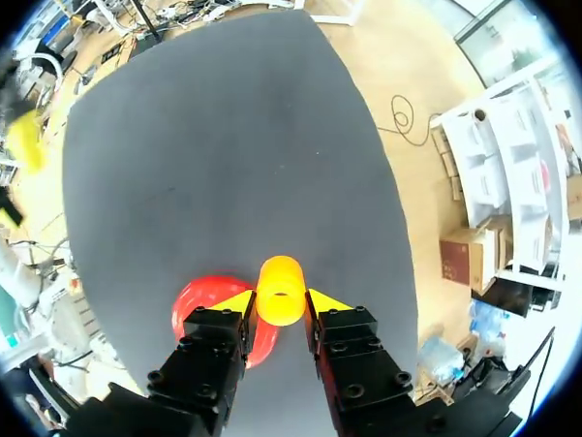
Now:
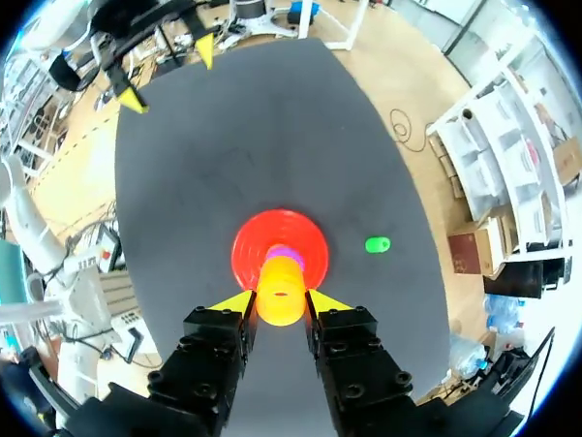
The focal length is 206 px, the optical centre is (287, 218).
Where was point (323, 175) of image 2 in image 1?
[277, 232]
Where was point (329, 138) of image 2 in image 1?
[292, 173]
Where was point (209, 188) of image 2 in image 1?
[145, 241]
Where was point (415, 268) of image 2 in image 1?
[384, 333]
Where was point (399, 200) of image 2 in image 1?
[379, 260]
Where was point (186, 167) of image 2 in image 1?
[121, 211]
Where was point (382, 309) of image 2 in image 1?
hidden
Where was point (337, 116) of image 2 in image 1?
[308, 137]
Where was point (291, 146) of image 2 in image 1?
[236, 188]
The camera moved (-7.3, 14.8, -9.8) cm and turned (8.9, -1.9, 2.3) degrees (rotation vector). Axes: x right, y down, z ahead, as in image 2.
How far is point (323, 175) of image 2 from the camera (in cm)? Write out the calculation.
In image 1: (277, 232)
Lens distortion: small
Corrected for the turn = (277, 232) rotated by (-8.9, 1.9, -2.3) degrees = (285, 265)
Parallax in y = 265 − 175 = 90 px
Pixels from centre = 265 − 218 = 47 px
Depth = (focal length × move down − pixels from centre × move ahead) / parallax = (206 × 14.8 − 47 × (-9.8)) / 90 = (3048.8 − (-460.6)) / 90 = 3509.4 / 90 = 39.0 cm
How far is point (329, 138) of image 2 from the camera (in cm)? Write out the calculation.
In image 1: (292, 173)
Lens distortion: too large to triangulate
Estimated depth ≈ 39.8 cm
